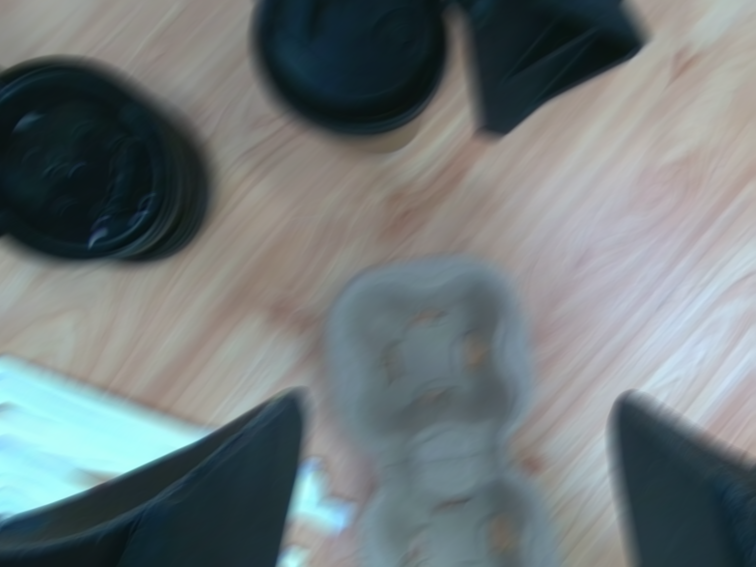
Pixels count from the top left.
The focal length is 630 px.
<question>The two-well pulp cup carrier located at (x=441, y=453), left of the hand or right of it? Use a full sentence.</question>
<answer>To grasp the two-well pulp cup carrier located at (x=441, y=453), the jaws have to slide left.</answer>
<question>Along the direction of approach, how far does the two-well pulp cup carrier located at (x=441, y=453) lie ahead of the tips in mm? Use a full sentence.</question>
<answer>Along the tool axis, the two-well pulp cup carrier located at (x=441, y=453) sits beyond the tool tip by 82mm.</answer>
